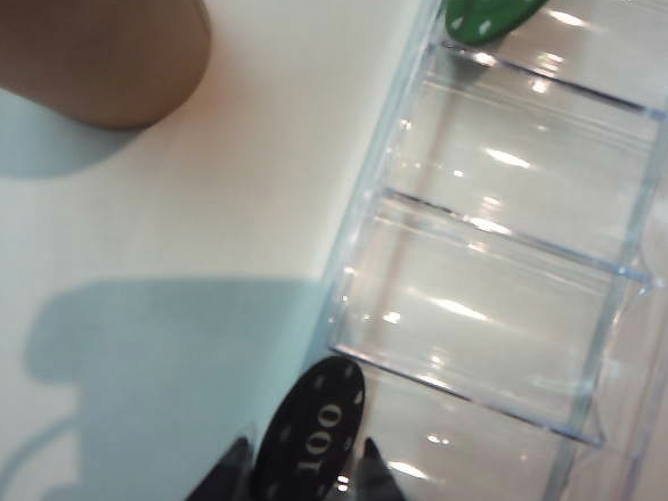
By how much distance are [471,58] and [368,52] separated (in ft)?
0.096

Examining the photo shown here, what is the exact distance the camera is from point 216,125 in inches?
5.82

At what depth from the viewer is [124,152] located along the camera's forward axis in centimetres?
14.8

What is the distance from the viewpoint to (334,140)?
0.478 ft

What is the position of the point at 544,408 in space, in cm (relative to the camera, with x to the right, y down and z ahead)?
(5.6, 4.2, 13.5)

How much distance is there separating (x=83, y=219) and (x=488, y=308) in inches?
4.47

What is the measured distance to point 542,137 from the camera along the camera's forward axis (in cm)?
14.3

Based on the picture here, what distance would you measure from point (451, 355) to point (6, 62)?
0.117 meters

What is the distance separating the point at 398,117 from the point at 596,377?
8.9 cm

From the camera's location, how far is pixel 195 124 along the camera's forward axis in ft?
0.486

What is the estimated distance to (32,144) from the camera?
0.149 m

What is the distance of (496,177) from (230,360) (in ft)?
0.290

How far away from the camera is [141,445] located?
13.9 cm

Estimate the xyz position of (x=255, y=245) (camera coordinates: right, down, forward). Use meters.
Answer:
(-0.022, -0.001, 0.144)

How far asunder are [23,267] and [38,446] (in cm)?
4.8

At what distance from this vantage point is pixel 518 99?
0.474 ft

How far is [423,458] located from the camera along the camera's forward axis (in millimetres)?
135

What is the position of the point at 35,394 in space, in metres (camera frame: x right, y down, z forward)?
(-0.079, 0.038, 0.142)
